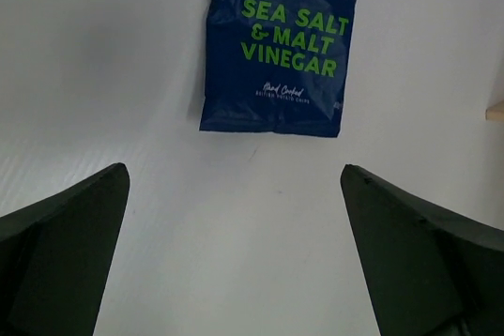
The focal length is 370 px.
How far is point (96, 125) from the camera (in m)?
0.24
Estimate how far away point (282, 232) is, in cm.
33.2
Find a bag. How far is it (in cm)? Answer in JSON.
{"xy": [281, 15], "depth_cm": 27.4}
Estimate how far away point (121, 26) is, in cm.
24.0
